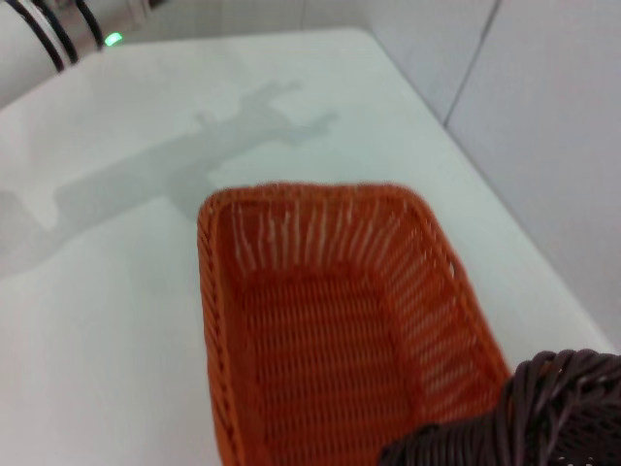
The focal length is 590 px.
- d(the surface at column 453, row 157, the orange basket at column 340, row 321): 294 mm
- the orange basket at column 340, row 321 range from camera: 516 mm
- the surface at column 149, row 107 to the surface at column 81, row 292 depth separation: 164 mm
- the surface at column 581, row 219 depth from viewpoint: 576 mm
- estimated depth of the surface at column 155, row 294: 485 mm
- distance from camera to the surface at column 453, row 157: 708 mm
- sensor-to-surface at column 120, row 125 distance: 611 mm
